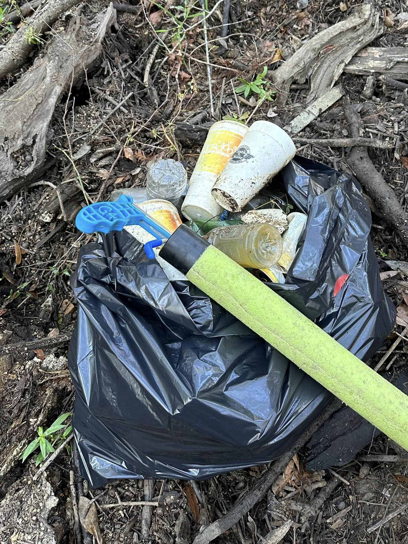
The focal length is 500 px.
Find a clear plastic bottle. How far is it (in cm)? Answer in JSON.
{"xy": [248, 244], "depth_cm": 67.6}
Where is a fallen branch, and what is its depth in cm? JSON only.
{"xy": [327, 54], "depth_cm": 99.0}
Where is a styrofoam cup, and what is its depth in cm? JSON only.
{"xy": [211, 168], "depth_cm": 79.9}
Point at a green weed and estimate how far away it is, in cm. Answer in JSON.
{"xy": [48, 439], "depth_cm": 76.8}
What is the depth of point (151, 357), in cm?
65.5
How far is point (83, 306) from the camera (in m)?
0.693
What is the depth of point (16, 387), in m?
0.795
